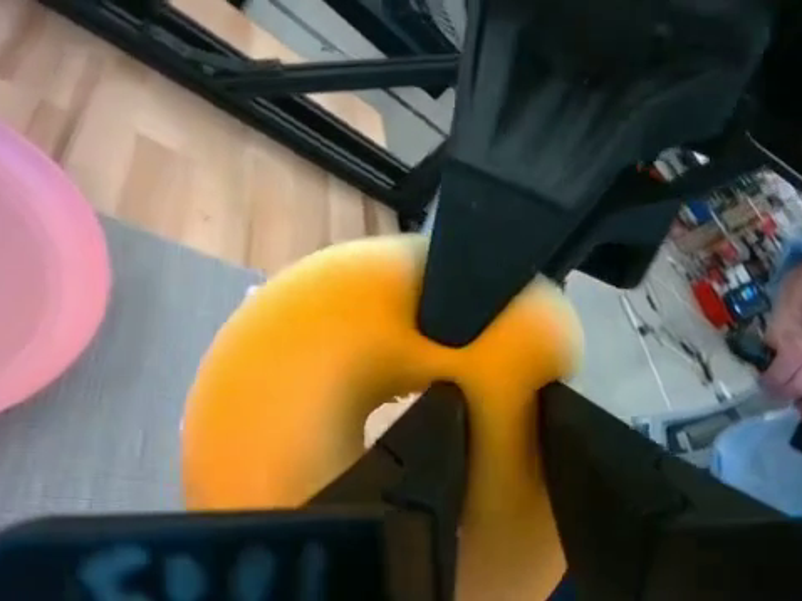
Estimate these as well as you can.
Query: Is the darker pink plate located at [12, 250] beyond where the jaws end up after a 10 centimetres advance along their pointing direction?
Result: yep
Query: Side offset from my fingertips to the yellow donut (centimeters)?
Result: 3.6 centimetres to the left
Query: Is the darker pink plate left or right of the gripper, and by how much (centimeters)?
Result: 25.8 centimetres to the left
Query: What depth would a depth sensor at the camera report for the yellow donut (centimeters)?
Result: 10.4 centimetres
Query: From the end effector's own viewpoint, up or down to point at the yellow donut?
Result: up
